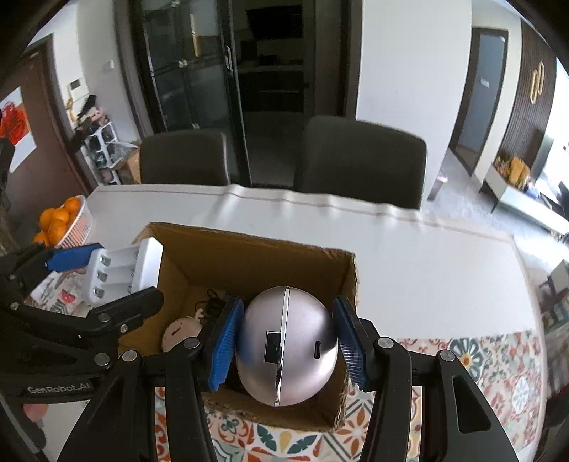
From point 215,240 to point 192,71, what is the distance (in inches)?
58.34

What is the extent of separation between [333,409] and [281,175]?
179.6 cm

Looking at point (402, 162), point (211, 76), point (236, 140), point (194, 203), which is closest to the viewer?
point (194, 203)

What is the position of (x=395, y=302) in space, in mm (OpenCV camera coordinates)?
(174, 93, 314)

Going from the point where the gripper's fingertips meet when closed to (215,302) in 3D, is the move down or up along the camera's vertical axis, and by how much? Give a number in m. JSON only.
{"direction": "down", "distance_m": 0.047}

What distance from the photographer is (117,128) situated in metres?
1.231

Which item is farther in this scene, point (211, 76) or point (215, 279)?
point (211, 76)

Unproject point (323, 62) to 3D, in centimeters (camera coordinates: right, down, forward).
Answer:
(21.2, -109.7, 96.6)

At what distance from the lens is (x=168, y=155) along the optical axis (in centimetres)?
55.2

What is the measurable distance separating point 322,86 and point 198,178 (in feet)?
3.516

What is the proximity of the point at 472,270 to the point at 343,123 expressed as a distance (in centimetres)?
49.8

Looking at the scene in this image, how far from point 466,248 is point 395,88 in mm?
954

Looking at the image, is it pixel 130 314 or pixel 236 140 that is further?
pixel 236 140

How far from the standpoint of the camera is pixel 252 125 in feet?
8.492

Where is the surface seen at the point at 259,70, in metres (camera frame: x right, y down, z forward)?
(-0.381, -2.386, 2.276)

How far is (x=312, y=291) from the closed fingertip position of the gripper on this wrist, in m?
0.127

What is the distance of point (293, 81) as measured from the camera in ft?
7.769

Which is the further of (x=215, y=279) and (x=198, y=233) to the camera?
(x=215, y=279)

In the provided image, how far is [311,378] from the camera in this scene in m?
0.086

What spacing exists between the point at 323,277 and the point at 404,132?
0.545 m

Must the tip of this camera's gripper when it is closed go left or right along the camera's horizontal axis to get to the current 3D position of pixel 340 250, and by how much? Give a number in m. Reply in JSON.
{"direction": "right", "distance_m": 0.045}

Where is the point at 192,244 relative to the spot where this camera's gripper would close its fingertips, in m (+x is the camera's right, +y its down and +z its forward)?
(-0.109, -0.037, 0.103)

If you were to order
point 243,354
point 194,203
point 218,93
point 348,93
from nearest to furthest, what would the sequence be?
1. point 243,354
2. point 194,203
3. point 348,93
4. point 218,93

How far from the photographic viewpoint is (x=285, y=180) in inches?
68.22

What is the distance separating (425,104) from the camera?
2.737 feet

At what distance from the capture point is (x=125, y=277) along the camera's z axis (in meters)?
0.126

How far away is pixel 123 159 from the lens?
1.276 metres
